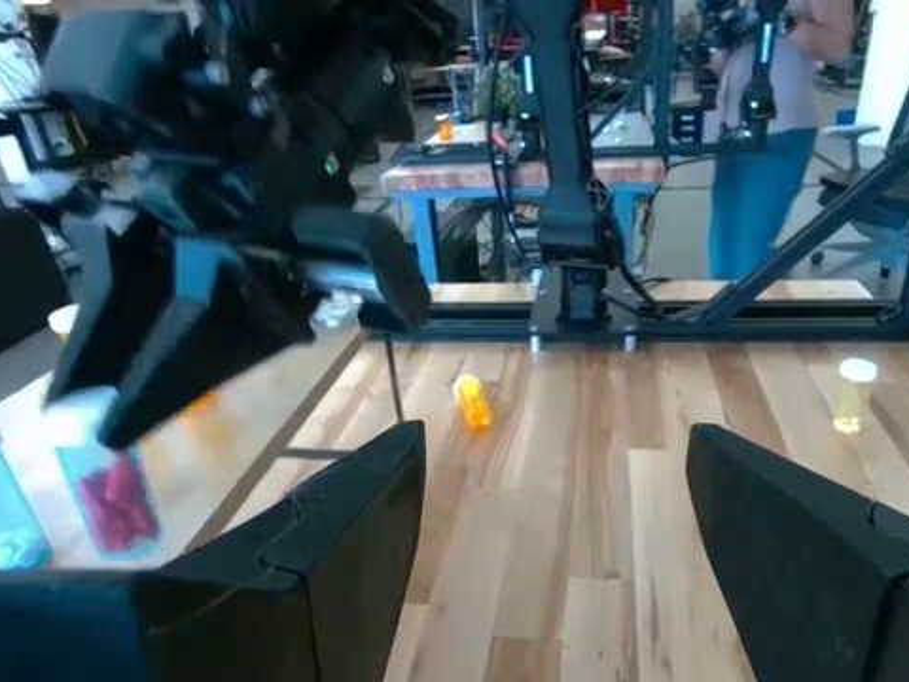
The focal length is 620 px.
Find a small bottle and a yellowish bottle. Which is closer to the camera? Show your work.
Small bottle: at (468, 389), depth ~ 60.2 cm
Yellowish bottle: at (856, 370), depth ~ 51.6 cm
Compare the depths: 51.6 < 60.2
Closer: yellowish bottle
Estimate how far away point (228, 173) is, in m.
0.22
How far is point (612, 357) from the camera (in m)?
0.69
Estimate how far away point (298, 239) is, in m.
0.24
